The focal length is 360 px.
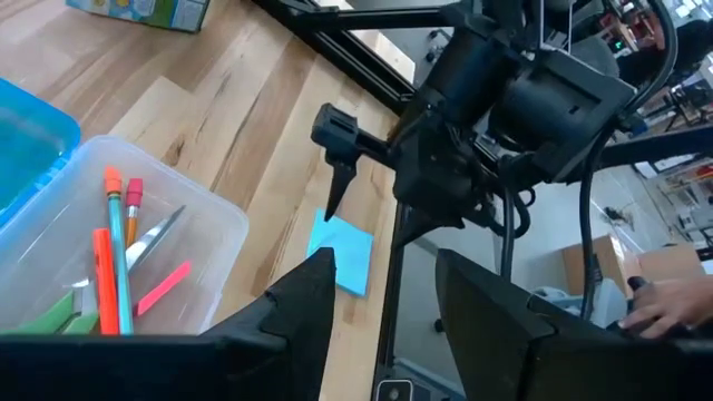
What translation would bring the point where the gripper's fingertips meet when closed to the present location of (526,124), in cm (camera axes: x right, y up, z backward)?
(11.1, 7.7, -15.2)

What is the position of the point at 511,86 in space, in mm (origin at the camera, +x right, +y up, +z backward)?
(111, 85, -260)

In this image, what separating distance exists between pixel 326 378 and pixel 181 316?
141 mm

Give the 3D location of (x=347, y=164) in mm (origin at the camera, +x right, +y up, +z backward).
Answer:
(-11, 34, -315)

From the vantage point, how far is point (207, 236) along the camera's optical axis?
31.5 centimetres

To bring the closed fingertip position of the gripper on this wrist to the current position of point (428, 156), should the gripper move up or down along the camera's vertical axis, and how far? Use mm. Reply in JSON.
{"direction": "up", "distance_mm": 56}

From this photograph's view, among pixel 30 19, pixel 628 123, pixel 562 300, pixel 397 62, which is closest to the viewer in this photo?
pixel 628 123

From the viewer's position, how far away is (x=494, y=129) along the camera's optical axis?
11.29 inches

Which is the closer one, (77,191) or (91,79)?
(77,191)

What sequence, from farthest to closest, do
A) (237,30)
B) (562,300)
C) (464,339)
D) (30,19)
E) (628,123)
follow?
(562,300)
(237,30)
(30,19)
(628,123)
(464,339)

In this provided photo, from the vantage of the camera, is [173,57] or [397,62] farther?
[397,62]

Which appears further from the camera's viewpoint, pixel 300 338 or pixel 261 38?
pixel 261 38

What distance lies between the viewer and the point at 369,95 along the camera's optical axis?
0.575 meters

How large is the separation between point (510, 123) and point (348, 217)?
0.727ft

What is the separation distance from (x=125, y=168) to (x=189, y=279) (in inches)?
3.96

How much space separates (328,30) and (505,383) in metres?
0.527

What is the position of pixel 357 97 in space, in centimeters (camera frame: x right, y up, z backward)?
(-0.3, 16.2, -55.2)

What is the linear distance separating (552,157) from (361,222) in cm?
23.7

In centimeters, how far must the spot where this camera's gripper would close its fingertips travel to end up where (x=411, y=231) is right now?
21.3

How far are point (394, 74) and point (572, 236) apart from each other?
3535 mm

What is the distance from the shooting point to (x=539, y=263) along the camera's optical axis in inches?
111.54

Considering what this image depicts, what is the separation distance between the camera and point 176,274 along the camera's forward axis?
0.284m

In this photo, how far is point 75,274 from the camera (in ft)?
0.808

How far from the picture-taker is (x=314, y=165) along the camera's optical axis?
0.436m

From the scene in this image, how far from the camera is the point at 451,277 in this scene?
90 millimetres

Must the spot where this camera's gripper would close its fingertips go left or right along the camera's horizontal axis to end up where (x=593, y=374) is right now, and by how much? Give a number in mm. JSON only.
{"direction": "right", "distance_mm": 20}

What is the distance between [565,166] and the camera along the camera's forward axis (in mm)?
254
